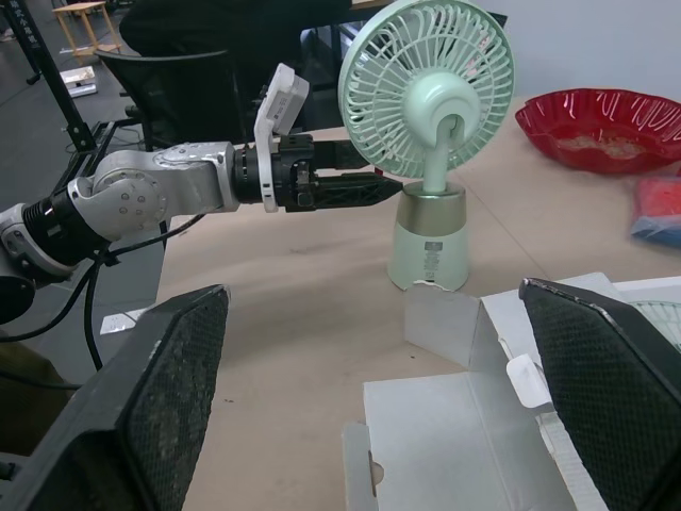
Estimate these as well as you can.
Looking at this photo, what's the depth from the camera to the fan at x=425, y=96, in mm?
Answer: 297 millimeters
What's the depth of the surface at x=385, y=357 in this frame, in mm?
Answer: 348 millimeters
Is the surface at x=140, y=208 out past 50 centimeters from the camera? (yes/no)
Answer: No
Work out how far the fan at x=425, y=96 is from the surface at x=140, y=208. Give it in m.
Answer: 0.226 meters
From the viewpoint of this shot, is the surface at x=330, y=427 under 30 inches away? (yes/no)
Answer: Yes
